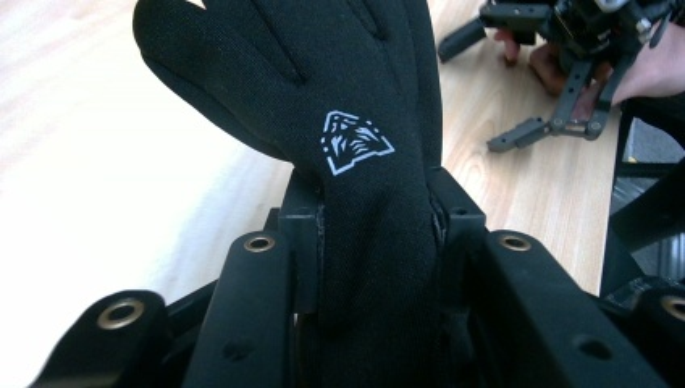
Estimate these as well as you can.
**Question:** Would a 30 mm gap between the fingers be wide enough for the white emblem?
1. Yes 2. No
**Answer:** 1. Yes

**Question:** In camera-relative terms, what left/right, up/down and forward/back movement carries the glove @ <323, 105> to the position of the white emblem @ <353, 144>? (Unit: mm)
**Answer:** 7 mm right, 10 mm down, 3 mm back

